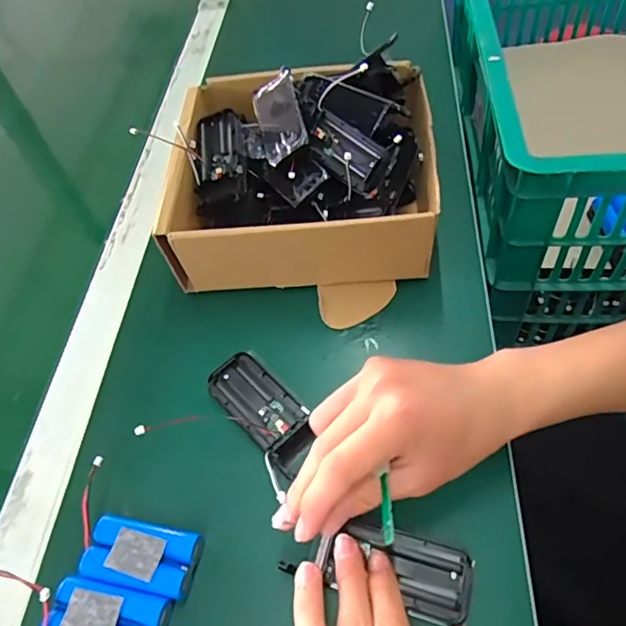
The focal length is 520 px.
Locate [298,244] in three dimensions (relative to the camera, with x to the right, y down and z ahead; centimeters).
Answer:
(-1.1, -5.0, 38.3)

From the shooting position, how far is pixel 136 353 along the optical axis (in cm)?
41.6

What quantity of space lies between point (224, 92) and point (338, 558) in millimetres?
416

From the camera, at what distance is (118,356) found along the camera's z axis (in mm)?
415

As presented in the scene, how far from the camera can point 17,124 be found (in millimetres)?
1014

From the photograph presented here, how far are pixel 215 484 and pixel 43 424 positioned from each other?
14.3 centimetres

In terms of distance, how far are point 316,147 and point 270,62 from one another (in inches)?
26.50

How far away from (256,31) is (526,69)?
0.509 metres

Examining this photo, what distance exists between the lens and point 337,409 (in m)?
0.298

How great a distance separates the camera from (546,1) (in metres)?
0.696

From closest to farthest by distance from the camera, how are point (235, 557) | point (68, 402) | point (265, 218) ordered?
point (235, 557) → point (68, 402) → point (265, 218)

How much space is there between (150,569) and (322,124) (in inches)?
13.91

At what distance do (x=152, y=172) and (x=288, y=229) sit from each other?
0.771 feet

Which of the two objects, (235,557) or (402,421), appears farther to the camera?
(235,557)

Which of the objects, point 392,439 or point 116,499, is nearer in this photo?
point 392,439

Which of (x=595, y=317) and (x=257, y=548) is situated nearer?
(x=257, y=548)

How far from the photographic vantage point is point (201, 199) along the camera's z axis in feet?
1.431

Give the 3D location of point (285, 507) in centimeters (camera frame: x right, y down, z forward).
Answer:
(-1.5, 10.6, 28.2)

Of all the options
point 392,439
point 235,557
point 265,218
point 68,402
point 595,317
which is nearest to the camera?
point 392,439

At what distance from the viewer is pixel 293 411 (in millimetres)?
359

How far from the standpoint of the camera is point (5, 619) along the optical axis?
1.027 feet

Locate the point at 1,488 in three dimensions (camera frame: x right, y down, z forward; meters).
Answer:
(-0.230, 0.129, 0.382)

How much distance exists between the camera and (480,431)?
0.937ft
